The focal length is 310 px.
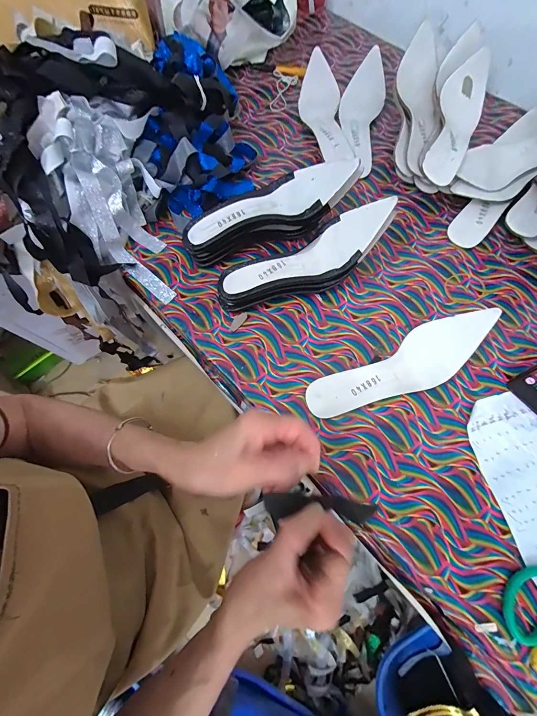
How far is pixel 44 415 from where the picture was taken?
31.7 cm

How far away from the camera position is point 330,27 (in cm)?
71.7

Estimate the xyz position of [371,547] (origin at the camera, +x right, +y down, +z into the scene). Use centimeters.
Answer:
(14.0, 25.7, 41.4)

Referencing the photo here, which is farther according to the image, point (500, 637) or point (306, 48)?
point (306, 48)

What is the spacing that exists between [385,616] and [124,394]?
92.1 cm

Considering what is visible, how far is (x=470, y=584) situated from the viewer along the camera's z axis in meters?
0.34

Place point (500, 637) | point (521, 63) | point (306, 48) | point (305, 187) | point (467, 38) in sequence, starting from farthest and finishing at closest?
1. point (306, 48)
2. point (521, 63)
3. point (467, 38)
4. point (305, 187)
5. point (500, 637)

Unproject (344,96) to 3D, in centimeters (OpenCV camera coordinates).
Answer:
(14.7, -50.6, 59.2)

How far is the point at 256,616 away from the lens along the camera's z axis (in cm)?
23.0

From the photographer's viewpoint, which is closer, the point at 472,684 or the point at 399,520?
the point at 399,520

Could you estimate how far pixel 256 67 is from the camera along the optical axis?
2.193 feet

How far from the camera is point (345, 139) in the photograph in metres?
0.55

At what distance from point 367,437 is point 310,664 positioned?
0.87 meters

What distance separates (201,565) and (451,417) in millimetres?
397

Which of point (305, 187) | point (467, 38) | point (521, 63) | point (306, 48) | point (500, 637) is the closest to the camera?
point (500, 637)

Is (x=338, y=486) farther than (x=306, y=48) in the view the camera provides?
No

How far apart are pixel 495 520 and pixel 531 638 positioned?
108 millimetres

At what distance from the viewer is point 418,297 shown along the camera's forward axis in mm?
458

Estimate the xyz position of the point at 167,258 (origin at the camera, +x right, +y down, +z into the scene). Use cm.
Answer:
(-16.1, -15.9, 48.8)

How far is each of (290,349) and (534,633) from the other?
40.4cm

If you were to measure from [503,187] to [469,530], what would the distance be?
20.03 inches

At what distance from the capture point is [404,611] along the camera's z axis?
86.6 cm

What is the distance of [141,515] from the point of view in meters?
0.38
